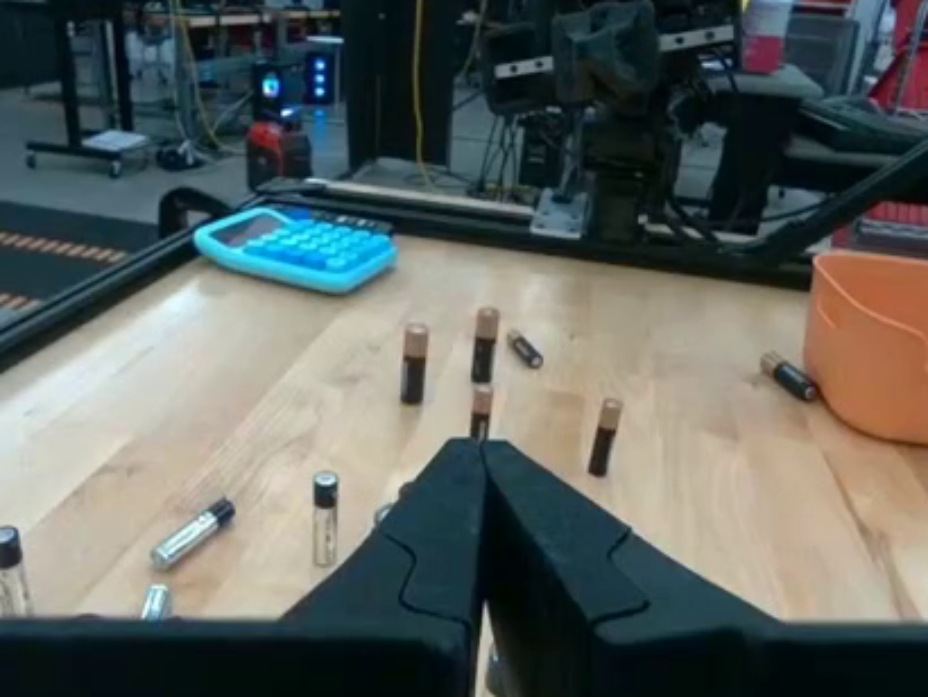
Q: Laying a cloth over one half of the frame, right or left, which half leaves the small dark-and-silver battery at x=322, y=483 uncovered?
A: Right.
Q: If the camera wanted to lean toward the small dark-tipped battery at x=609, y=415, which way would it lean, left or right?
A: Right.
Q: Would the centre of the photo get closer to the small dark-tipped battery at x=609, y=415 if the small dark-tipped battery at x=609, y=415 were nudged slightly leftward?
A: Yes.
